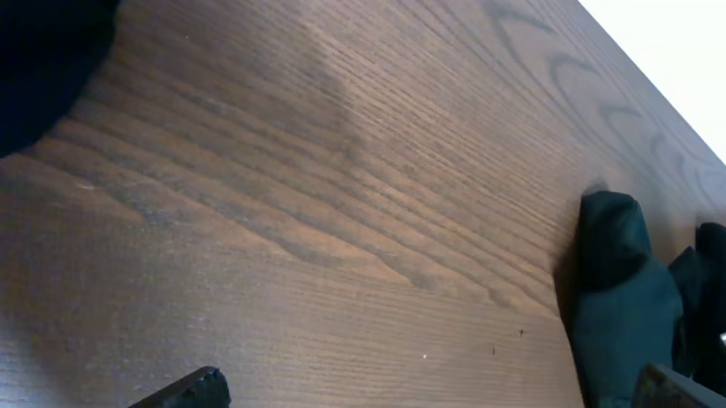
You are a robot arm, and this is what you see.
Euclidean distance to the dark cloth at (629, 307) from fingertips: 0.351 meters.
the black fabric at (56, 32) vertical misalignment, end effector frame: Up 0.071 meters.
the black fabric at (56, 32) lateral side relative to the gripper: Left.
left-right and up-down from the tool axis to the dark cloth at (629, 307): Right 0.191 meters; down 0.158 meters.
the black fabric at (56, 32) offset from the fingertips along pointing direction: 0.110 meters.
